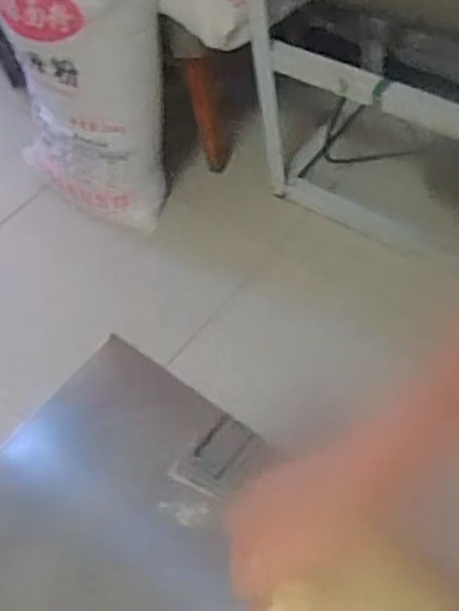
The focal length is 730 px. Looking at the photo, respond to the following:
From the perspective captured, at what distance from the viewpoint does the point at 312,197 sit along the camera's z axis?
1697mm

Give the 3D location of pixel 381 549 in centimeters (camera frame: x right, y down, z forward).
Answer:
(8.2, 13.1, 40.7)

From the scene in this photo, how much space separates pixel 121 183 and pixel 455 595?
137.4 centimetres

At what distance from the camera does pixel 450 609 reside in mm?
406

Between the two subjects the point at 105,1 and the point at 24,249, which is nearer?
the point at 105,1

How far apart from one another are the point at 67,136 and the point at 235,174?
40.2 centimetres

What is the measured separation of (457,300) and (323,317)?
251 mm

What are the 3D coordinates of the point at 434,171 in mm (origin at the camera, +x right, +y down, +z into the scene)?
(449, -294, 1583)

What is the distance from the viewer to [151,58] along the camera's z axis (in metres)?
1.454

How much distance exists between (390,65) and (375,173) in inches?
10.29

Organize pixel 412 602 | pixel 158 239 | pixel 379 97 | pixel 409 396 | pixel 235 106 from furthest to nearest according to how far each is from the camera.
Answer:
1. pixel 158 239
2. pixel 235 106
3. pixel 409 396
4. pixel 379 97
5. pixel 412 602

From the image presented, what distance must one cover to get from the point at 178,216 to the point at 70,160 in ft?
0.957

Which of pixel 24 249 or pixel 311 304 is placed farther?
pixel 24 249

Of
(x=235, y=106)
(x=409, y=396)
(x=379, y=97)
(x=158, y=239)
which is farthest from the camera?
(x=158, y=239)

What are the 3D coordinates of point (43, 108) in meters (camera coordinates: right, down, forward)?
(-0.403, -0.428, 1.550)

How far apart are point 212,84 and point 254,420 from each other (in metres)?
0.721

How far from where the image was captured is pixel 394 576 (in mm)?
404

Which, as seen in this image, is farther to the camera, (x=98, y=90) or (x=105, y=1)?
(x=98, y=90)

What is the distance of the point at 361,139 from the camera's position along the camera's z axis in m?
1.709

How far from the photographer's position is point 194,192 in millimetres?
1734

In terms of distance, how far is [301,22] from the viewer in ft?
4.820

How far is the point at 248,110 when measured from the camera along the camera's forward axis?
1605mm

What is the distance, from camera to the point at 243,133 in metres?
1.646
